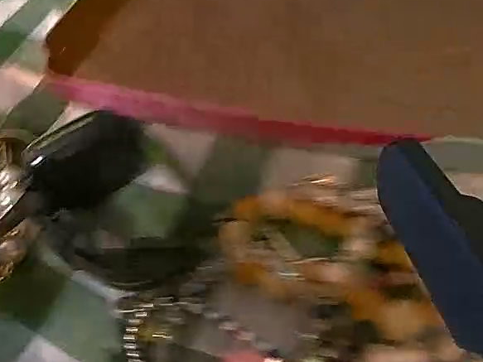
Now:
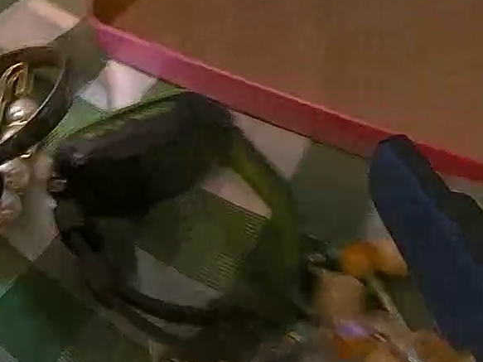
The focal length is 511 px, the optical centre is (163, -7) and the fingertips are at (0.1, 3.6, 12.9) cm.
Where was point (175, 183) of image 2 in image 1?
[118, 176]
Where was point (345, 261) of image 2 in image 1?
[236, 211]
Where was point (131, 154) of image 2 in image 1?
[74, 152]
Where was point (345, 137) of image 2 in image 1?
[261, 132]
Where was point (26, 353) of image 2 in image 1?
[24, 314]
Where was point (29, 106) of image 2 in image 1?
[12, 171]
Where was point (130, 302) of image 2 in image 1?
[86, 257]
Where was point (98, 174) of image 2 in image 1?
[53, 173]
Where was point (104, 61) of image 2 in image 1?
[64, 107]
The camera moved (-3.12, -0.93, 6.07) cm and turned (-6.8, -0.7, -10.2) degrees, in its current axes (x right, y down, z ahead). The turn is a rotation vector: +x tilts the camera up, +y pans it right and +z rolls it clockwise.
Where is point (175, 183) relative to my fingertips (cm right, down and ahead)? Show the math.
Match in image 1: (118, 176)
Lens distortion: small
With the camera's turn undone = (118, 176) rotated by (6.8, 0.7, 10.2) degrees = (100, 100)
Disparity in y = 100 − 183 = -83 px
Pixels from centre = 100 − (-7) = 107 px
Depth = (focal length × move down − pixels from centre × move ahead) ÷ disparity = (511 × (-0.93) − 107 × 6.07) ÷ (-83) = (-475.23 − 649.49) ÷ (-83) = -1124.72 ÷ (-83) = 13.6 cm
Right of the camera ≈ 0.3 cm
Down from the camera ≈ 5.3 cm
From the fingertips = (right, down, depth) − fingertips = (0.3, 5.3, 13.6) − (0.1, 3.6, 12.9) = (0.2, 1.7, 0.7) cm
Between the fingers? maybe
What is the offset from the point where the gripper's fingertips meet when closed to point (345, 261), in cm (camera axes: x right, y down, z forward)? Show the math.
Match in image 1: (236, 211)
Lens distortion: too large to triangulate
Depth ≈ 11.5 cm
Right of the camera ≈ 4.8 cm
Down from the camera ≈ 7.1 cm
From the fingertips = (right, down, depth) − fingertips = (4.8, 7.1, 11.5) − (0.1, 3.6, 12.9) = (4.7, 3.5, -1.4) cm
Between the fingers? no
